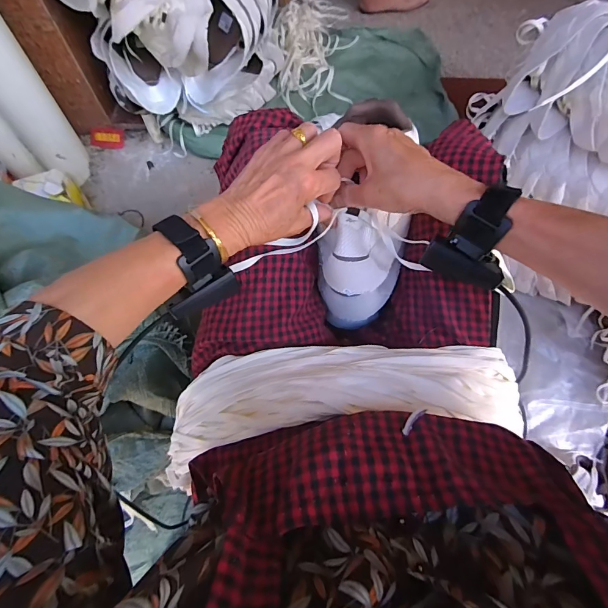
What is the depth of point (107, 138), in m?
0.964
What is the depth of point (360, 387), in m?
0.329
